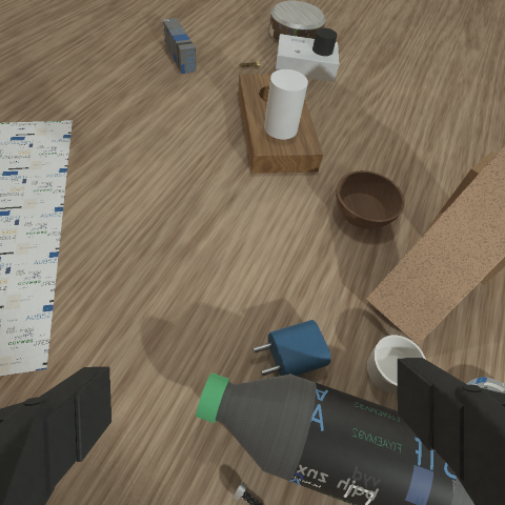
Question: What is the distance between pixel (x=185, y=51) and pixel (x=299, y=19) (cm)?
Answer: 19

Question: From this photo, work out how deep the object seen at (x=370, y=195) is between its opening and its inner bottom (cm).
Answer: 2

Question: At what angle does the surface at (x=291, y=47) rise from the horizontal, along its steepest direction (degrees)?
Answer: 2

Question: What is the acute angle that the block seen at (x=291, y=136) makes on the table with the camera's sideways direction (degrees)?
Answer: 83

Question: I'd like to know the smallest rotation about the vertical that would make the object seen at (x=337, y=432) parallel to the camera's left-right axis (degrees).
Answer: 18

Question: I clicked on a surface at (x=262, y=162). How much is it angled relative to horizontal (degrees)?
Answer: 90

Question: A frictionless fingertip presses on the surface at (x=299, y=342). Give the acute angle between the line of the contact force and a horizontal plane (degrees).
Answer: 90

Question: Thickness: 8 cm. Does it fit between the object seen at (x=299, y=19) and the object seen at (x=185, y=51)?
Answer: yes

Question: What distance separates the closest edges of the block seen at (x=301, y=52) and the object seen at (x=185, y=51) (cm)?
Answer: 11

